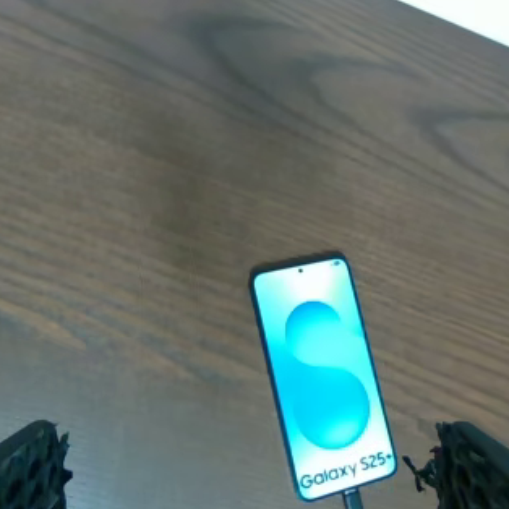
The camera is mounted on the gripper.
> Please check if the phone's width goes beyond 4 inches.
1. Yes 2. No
2. No
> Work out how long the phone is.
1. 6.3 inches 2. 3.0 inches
1. 6.3 inches
